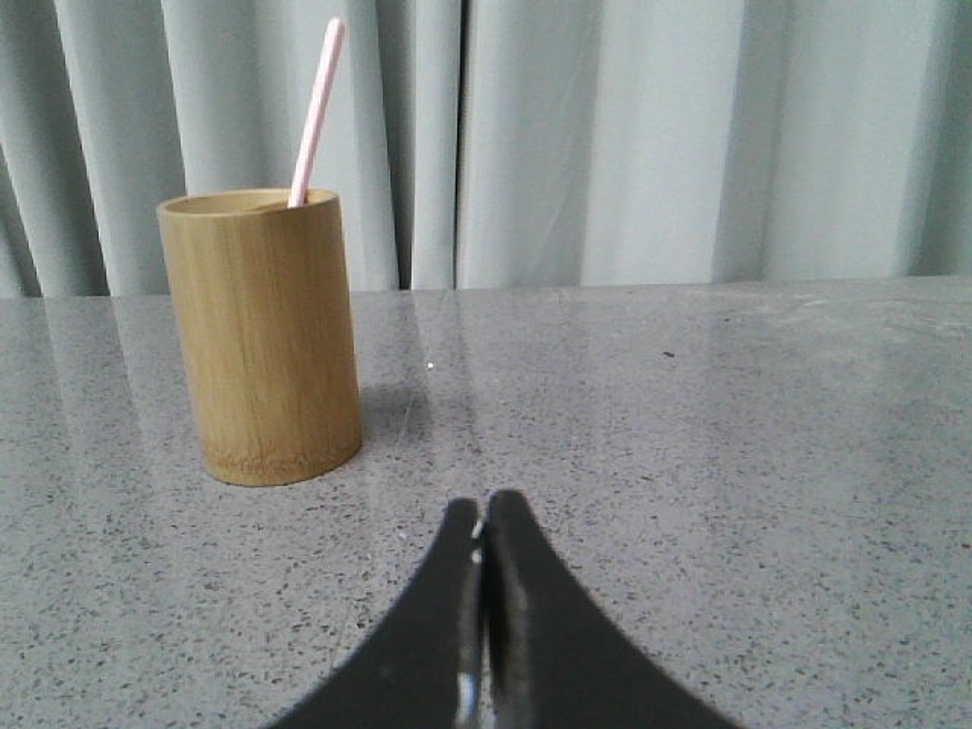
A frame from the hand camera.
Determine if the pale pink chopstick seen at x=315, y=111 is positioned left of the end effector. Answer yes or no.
yes
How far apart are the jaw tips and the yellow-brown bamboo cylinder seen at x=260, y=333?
235 mm
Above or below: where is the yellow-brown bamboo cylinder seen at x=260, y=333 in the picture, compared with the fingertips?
above
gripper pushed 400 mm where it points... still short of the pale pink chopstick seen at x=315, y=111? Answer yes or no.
no
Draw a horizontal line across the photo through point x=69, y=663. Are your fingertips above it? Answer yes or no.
yes
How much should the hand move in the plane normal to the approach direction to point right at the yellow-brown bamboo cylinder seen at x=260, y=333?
101 mm left, then 38 mm down
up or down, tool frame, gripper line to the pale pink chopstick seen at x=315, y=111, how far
49 mm up
